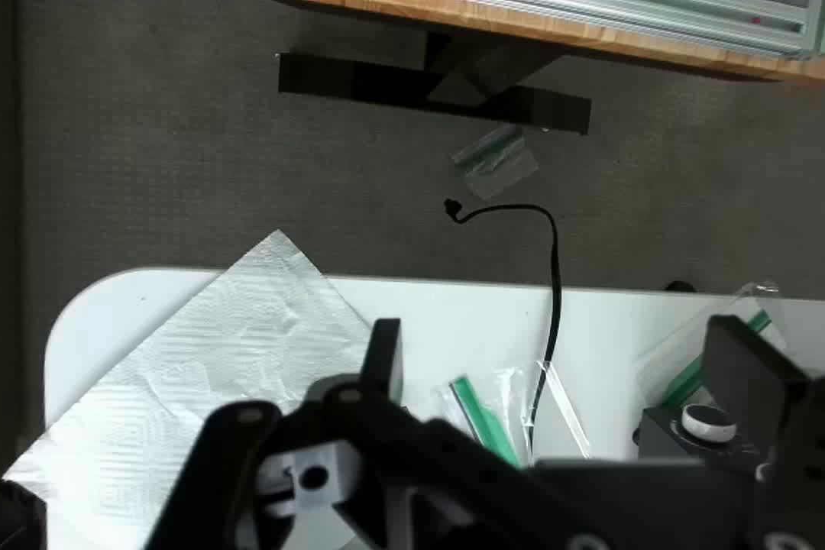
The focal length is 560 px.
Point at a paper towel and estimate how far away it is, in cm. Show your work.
Location: (220, 344)
Opposite edges: (47, 519), (333, 285)
Size in the image = sqrt((333 - 47)**2 + (519 - 285)**2) = 370 px
Physical size ~ 27.6 cm
Depth = focal length * physical size / size in the image = 560 * 27.6 / 370 = 41.8 cm
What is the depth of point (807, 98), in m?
1.436
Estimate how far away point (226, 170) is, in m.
1.158
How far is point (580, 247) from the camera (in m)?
1.350
